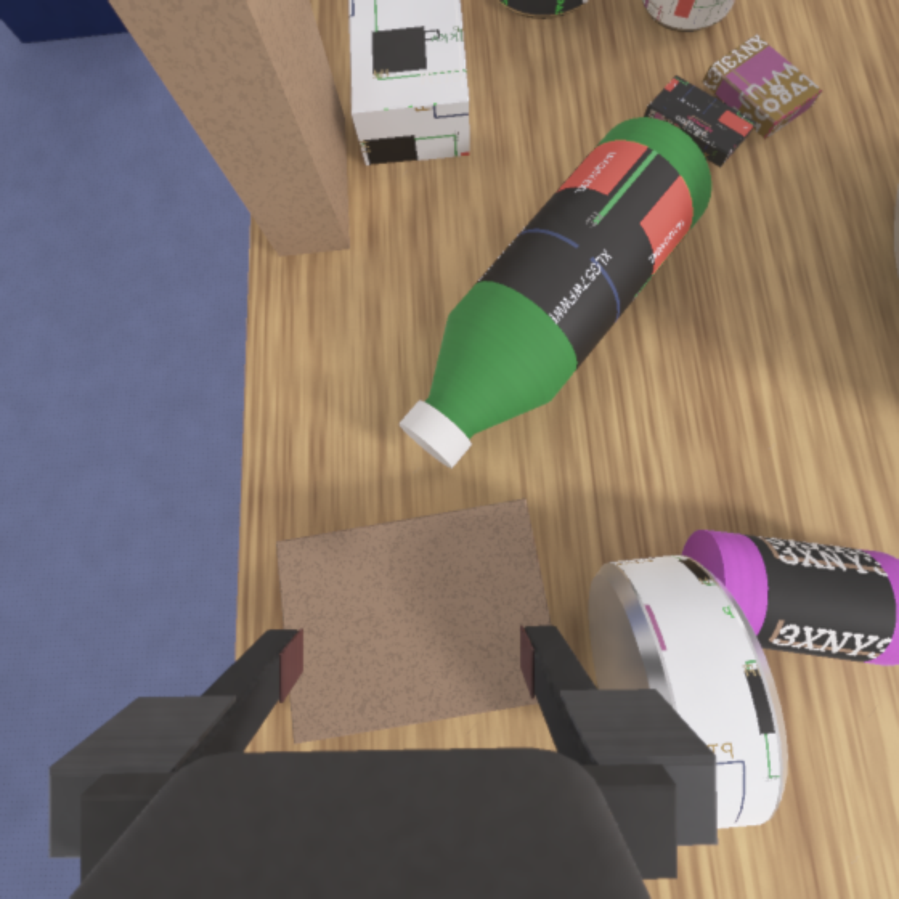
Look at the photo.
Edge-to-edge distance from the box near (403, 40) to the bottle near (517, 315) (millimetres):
66
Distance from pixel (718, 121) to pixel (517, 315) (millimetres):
185
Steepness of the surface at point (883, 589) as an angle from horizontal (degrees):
17
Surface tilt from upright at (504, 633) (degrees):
90
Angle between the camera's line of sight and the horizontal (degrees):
78
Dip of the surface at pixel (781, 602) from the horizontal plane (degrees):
8
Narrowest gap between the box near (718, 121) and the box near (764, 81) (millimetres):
5
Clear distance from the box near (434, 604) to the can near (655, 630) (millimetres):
17
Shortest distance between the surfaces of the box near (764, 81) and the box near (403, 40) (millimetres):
135
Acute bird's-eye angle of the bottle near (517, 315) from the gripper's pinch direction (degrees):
50
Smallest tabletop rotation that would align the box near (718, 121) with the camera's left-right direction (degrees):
41
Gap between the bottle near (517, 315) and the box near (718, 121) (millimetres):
55
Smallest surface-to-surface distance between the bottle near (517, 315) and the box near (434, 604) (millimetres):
18
